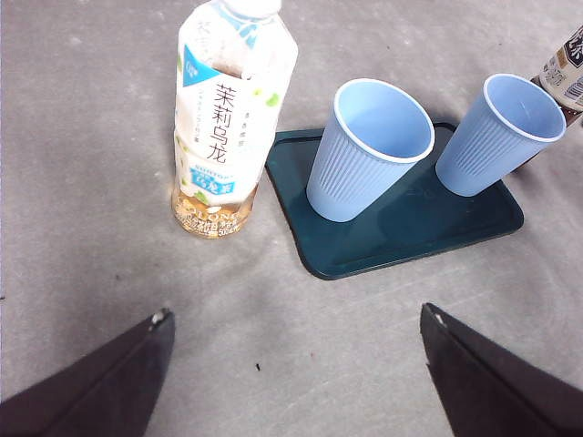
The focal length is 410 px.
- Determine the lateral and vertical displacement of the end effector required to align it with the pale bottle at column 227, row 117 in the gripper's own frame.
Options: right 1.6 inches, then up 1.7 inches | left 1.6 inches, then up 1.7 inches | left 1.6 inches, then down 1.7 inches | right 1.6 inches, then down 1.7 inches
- left 1.6 inches, then up 1.7 inches
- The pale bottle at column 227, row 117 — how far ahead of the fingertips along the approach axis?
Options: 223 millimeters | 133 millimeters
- 133 millimeters
